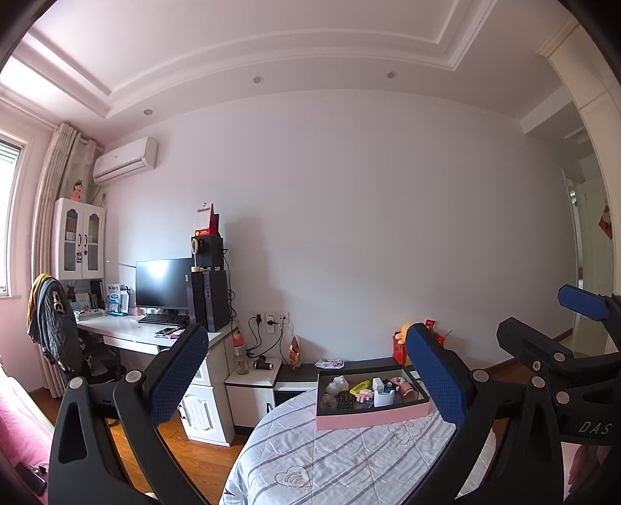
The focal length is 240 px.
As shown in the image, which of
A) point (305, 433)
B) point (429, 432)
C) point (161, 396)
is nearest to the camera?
point (161, 396)

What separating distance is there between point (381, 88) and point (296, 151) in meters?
1.017

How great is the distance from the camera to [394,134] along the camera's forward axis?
5.465ft

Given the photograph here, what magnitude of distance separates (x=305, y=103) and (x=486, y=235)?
6.193 ft

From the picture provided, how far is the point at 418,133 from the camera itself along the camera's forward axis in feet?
5.436

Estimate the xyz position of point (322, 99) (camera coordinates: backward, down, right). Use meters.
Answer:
(-1.716, -1.321, 0.146)

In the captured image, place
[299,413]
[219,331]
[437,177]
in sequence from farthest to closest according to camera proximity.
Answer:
1. [437,177]
2. [219,331]
3. [299,413]

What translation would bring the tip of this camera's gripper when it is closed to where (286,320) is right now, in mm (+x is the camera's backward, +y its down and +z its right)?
(-1487, 412, -128)

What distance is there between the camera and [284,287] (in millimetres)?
1632

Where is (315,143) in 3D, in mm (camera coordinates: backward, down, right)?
(-1691, -861, 78)

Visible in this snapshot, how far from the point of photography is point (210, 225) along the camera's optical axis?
1.423m

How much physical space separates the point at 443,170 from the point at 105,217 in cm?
316.6

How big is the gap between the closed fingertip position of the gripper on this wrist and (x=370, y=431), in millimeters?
503

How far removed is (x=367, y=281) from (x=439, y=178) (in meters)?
1.026

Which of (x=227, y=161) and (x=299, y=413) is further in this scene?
(x=227, y=161)

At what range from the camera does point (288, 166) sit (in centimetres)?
168.9

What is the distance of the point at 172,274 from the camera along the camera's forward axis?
4.982 ft

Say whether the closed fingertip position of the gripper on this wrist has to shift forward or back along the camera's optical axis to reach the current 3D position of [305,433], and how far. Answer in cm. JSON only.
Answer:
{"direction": "forward", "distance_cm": 31.8}

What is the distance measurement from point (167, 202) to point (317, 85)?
5.291 feet

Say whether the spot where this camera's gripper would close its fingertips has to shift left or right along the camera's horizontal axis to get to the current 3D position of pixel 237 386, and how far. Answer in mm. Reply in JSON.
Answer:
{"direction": "left", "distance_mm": 399}

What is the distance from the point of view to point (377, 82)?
1588mm

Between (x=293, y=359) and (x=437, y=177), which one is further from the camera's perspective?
(x=437, y=177)

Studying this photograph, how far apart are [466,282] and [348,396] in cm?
151.6

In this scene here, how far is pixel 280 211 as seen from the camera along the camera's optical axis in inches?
65.67

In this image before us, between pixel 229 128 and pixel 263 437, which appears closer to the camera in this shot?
pixel 263 437

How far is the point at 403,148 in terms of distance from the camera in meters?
1.654

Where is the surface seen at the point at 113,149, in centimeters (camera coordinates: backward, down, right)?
(-184.7, -119.8, -215.5)
